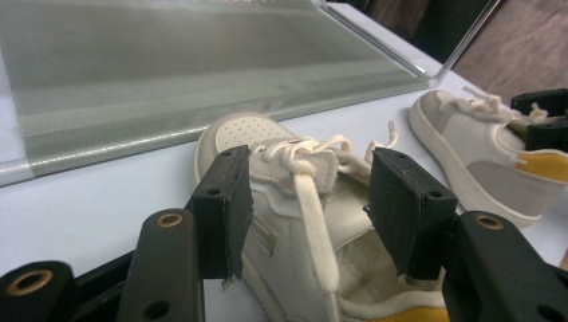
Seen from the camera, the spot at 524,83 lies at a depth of 106.1 centimeters.
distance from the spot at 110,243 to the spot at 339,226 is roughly 11.1 centimeters
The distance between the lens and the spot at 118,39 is 26.2 centimeters.
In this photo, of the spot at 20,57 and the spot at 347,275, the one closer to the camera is the spot at 347,275.
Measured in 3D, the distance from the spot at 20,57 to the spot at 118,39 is 7.5 centimeters.
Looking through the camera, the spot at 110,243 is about 14.1 centimeters away.
